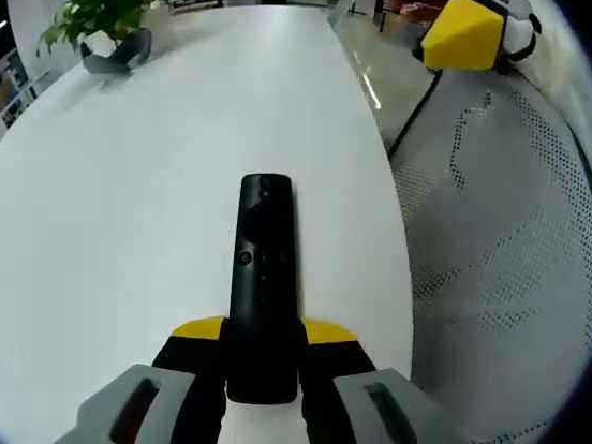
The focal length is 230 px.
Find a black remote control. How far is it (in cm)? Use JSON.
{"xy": [262, 326], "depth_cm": 10.0}
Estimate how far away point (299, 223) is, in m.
0.160
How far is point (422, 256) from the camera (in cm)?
15.8
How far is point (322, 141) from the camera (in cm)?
20.9
